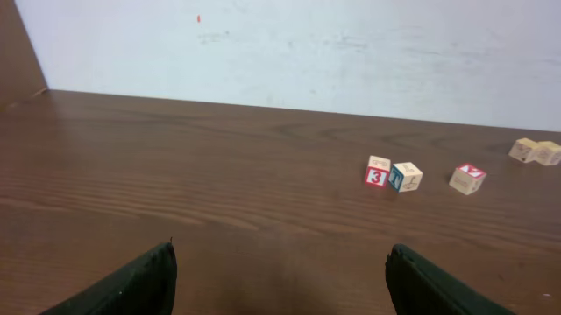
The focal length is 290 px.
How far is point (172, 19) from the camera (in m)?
0.525
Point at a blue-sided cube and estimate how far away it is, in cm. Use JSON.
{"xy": [406, 178], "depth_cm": 37.8}
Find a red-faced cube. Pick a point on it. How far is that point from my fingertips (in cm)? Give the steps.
Where the fingertips would meet: pixel (279, 258), depth: about 9.5 cm
Red-faced cube: pixel (467, 178), depth: about 38.9 cm
Forward = object depth - fingertip depth = 38.9 - 9.5 = 29.4 cm
Right of the fingertips: about 25.6 cm
Down from the fingertips: about -0.6 cm
Straight-line distance = sqrt(forward^2 + right^2 + down^2) = sqrt(29.4^2 + 25.6^2 + (-0.6)^2) = 39.0 cm
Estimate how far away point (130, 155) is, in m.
0.432
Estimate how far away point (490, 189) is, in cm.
41.1
